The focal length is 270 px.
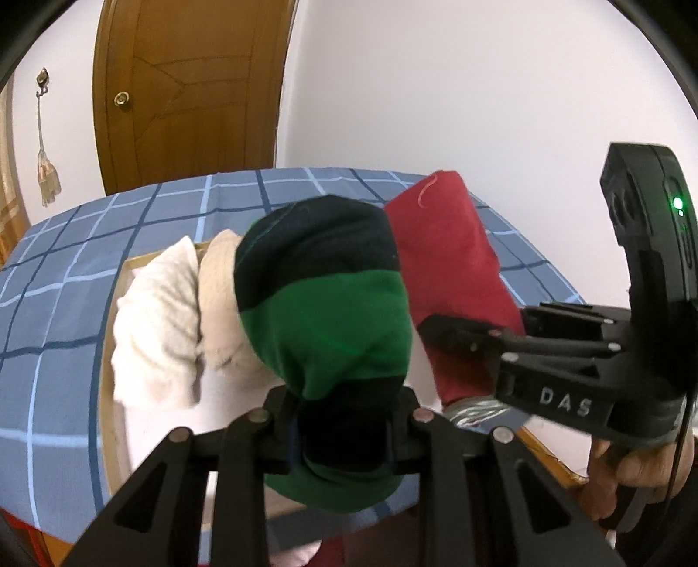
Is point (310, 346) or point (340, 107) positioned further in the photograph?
point (340, 107)

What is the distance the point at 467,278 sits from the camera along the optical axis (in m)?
0.17

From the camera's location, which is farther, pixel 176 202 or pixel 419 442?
pixel 176 202

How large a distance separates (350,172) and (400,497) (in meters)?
0.59

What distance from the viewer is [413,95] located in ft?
2.04

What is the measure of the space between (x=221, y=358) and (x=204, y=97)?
1.21m

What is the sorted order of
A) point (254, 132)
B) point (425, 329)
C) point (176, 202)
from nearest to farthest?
point (425, 329) → point (176, 202) → point (254, 132)

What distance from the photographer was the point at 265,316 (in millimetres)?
81

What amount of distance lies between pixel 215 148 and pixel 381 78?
0.79 meters

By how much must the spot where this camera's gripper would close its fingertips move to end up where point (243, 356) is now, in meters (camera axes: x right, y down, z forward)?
(-0.068, 0.006, 0.048)

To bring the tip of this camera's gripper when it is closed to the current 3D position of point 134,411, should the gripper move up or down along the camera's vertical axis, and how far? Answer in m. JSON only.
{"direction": "down", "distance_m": 0.056}

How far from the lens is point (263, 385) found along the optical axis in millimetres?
200

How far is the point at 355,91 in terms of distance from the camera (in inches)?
30.08

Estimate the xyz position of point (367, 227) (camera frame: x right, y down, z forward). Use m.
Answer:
(0.008, -0.021, 0.076)

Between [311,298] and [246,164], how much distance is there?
53.07 inches

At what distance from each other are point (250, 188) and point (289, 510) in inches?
19.02

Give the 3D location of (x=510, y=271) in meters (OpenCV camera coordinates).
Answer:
(0.293, -0.049, 0.394)

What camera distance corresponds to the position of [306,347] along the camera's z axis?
0.08m

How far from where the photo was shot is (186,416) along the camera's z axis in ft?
0.55

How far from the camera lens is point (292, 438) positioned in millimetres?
74

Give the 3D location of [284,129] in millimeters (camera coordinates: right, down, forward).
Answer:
(-282, -854, 1137)

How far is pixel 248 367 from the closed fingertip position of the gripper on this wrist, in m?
0.09

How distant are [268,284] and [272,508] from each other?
0.16 meters

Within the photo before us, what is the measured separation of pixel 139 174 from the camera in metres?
0.84

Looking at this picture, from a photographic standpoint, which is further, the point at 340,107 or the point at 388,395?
the point at 340,107

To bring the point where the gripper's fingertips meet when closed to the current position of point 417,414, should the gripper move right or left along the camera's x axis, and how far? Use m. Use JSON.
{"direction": "right", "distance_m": 0.025}

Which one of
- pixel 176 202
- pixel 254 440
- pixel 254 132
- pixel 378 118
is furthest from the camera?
pixel 254 132
